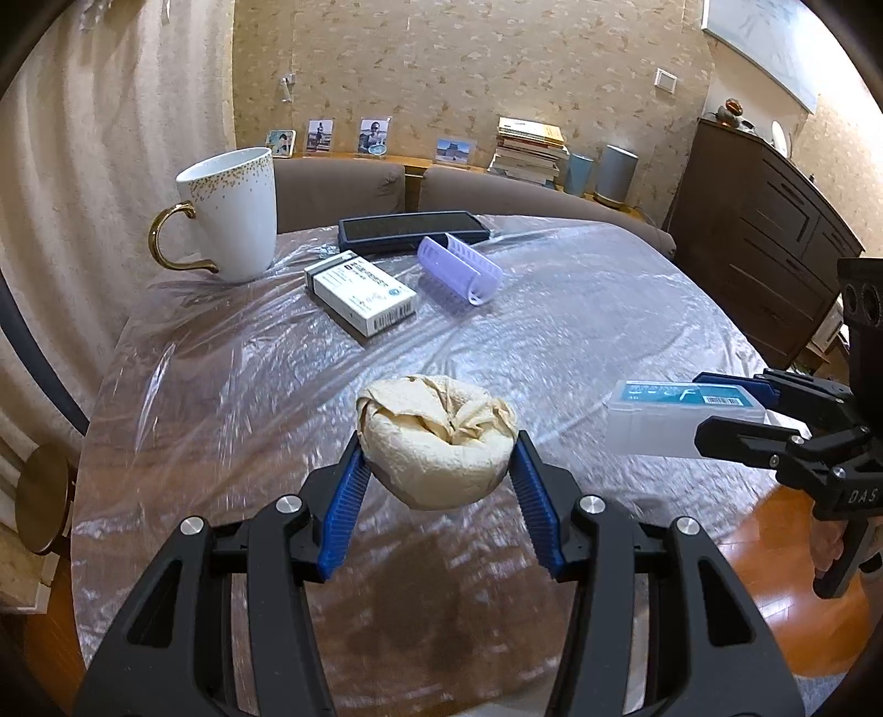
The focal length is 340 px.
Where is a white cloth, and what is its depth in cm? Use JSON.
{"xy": [436, 439], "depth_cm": 11.3}
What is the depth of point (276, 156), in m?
1.190
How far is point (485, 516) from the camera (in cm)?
16.1
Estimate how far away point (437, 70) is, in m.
0.940
